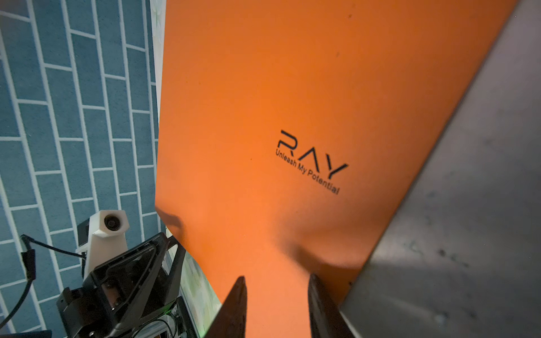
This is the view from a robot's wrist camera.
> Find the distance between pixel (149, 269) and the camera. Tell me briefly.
It's about 6.9 inches away.
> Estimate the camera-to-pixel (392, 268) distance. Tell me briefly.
The depth is 2.7 inches.
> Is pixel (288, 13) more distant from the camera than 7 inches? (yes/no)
No.
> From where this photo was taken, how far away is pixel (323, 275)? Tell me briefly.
It's 3.5 inches away.
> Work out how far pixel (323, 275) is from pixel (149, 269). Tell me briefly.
It comes to 6.6 inches.
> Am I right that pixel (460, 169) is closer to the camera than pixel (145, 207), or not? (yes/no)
Yes.
